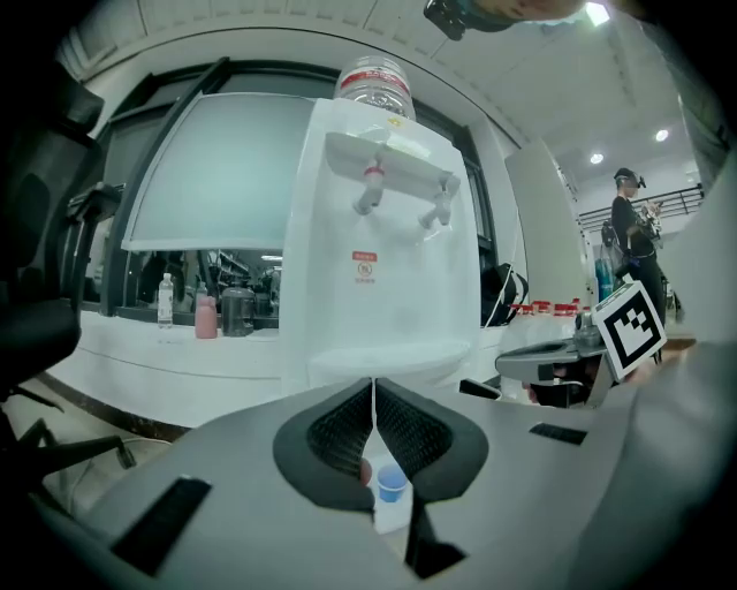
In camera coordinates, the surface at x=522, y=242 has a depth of 104.8 cm.
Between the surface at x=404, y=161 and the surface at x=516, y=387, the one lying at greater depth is the surface at x=516, y=387.
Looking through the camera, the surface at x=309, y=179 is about 16.9 cm away.
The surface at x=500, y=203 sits 118.4 cm from the camera.
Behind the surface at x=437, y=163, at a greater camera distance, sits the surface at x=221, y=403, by 12.7 cm.
